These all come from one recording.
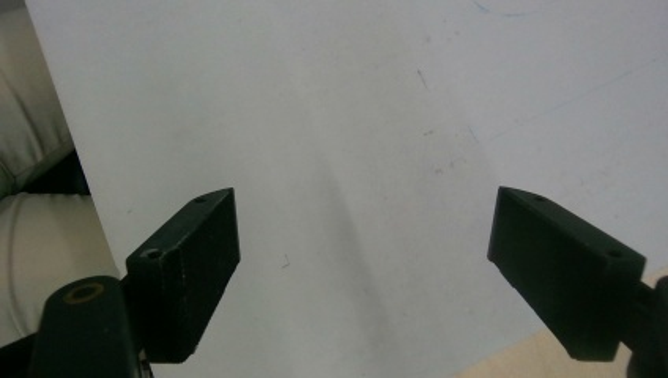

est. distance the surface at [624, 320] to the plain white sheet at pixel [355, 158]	17.5 centimetres
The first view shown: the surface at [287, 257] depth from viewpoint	21.8 centimetres
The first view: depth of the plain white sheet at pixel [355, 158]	23.0 centimetres
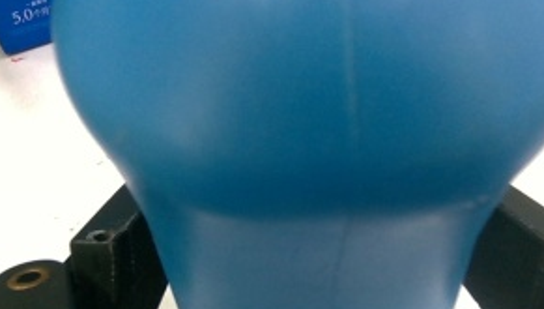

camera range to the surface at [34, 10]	36.8 centimetres
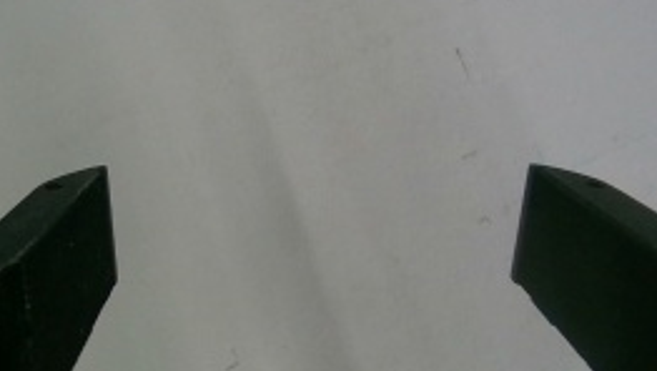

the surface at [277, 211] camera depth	22.4 centimetres
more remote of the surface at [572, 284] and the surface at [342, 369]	the surface at [342, 369]
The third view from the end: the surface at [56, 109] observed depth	39.8 centimetres
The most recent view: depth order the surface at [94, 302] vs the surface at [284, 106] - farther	the surface at [284, 106]
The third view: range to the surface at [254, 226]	22.2 centimetres
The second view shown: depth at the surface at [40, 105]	31.2 centimetres
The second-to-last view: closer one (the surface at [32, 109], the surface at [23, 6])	the surface at [32, 109]
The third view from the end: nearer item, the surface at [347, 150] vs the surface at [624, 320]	the surface at [624, 320]
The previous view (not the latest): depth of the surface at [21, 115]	30.5 centimetres
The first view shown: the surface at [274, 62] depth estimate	24.1 centimetres
